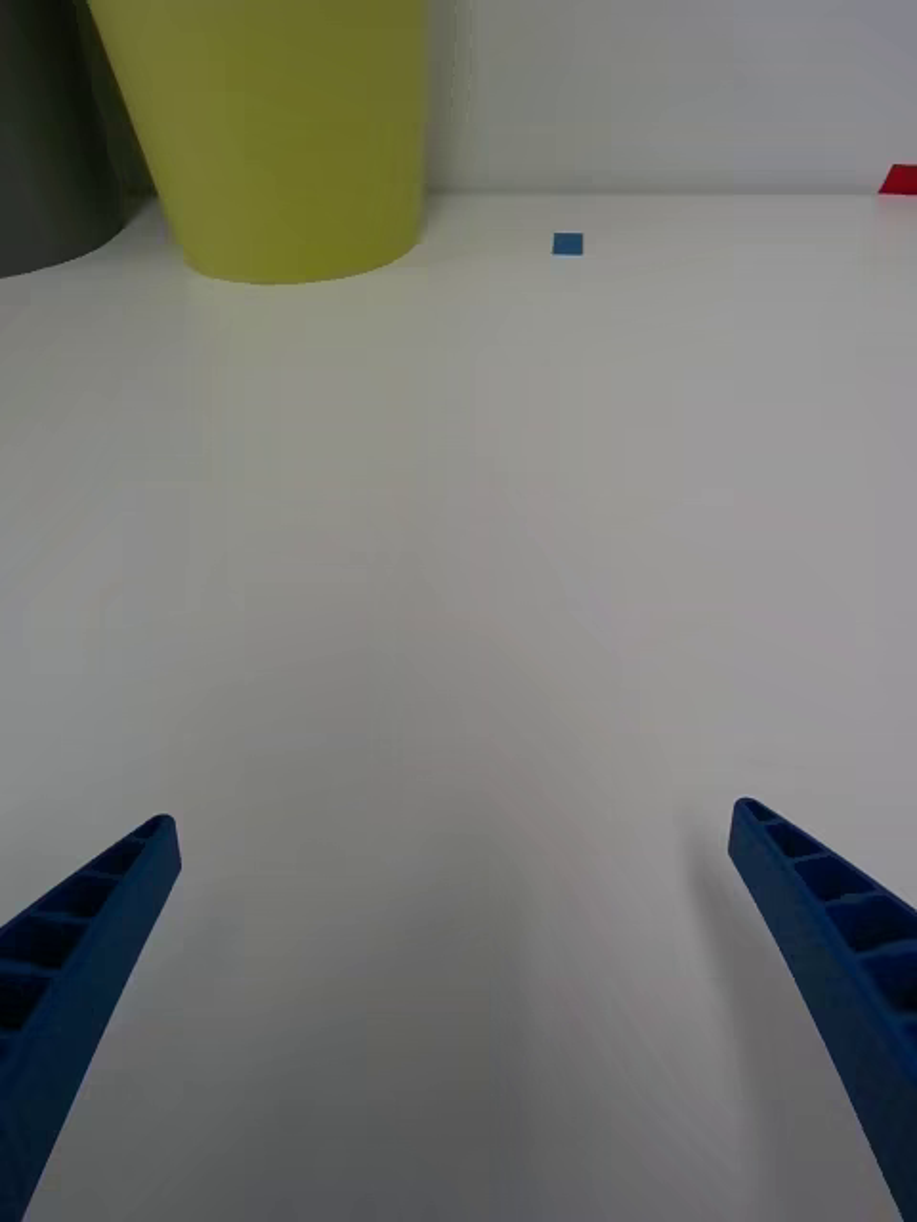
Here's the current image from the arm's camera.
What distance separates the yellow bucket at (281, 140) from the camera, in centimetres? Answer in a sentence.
I'd say 38.1 centimetres.

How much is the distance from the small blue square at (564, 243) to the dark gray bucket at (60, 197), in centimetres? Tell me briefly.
roughly 31.0 centimetres

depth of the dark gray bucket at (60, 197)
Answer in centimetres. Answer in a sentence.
It's 44.9 centimetres away.

